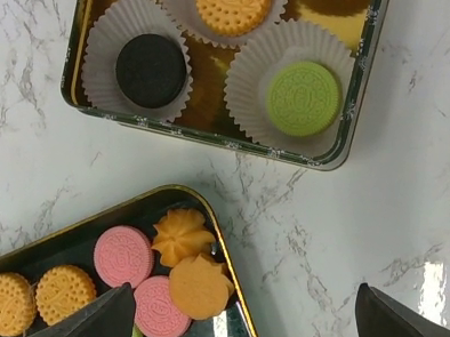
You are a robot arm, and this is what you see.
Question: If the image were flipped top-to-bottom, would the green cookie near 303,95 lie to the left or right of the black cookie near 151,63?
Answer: right

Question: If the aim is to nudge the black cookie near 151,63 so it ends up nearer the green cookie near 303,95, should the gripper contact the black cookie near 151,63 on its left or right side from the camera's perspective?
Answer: left

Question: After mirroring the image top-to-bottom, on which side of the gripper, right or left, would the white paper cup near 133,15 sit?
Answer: left

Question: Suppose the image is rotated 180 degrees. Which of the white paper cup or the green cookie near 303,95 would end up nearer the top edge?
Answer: the green cookie

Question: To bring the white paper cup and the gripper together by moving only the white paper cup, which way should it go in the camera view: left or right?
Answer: right

